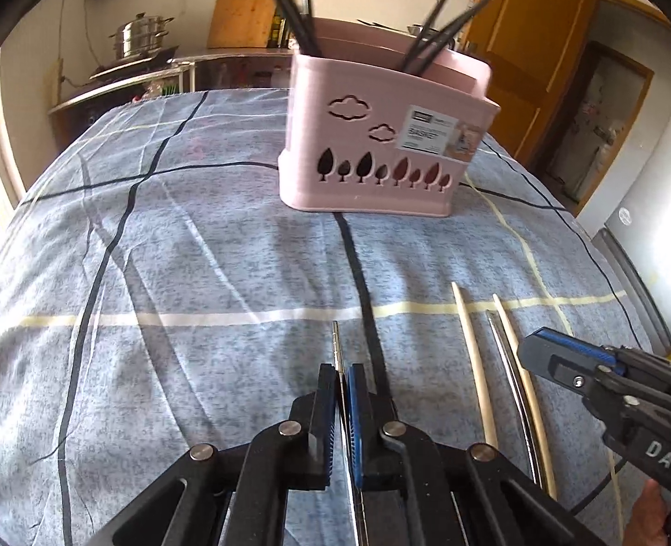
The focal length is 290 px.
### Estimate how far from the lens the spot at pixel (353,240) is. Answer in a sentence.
Seen from the camera, the spot at pixel (353,240) lies at a depth of 18.5 cm.

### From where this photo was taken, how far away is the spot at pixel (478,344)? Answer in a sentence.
Looking through the camera, the spot at pixel (478,344) is about 14.9 cm away.

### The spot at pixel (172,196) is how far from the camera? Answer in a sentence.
Judging by eye, the spot at pixel (172,196) is 18.8 cm from the camera.

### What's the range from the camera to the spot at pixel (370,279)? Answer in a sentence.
The distance from the camera to the spot at pixel (370,279) is 16.6 cm.

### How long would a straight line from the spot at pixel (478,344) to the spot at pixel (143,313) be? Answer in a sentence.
As the crow flies, the spot at pixel (478,344) to the spot at pixel (143,313) is 18.8 cm.

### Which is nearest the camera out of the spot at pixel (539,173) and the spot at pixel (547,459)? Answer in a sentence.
In the comparison between the spot at pixel (539,173) and the spot at pixel (547,459), the closer to the camera is the spot at pixel (547,459).

